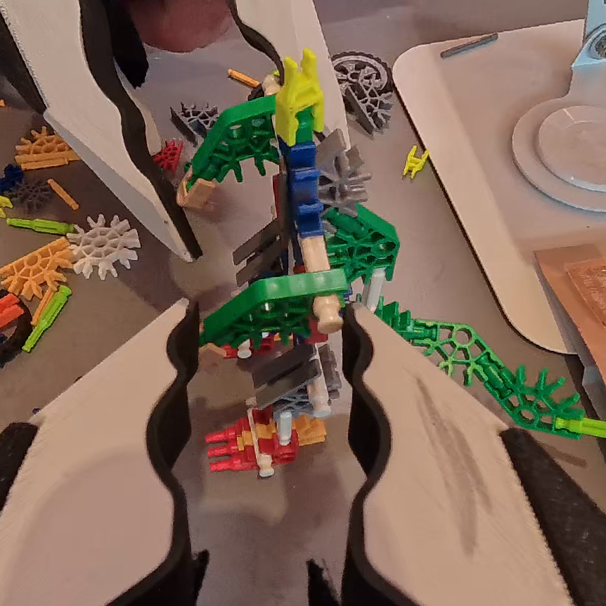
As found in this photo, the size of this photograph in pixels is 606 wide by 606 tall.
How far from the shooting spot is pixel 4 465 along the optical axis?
8.1 cm

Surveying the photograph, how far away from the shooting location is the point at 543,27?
0.398 metres

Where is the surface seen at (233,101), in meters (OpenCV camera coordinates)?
(-0.044, -0.119, 0.360)

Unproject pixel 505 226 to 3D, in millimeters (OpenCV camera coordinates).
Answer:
(103, -37, 307)

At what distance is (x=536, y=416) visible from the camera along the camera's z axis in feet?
0.782

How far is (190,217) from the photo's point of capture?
30.8 cm

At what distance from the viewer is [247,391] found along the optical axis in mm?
253

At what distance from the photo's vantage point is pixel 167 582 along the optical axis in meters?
0.065

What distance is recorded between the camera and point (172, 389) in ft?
0.327

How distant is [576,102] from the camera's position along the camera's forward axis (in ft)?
1.160

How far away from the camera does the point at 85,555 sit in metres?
0.067

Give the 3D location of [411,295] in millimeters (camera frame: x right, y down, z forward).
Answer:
(52, -1, 285)
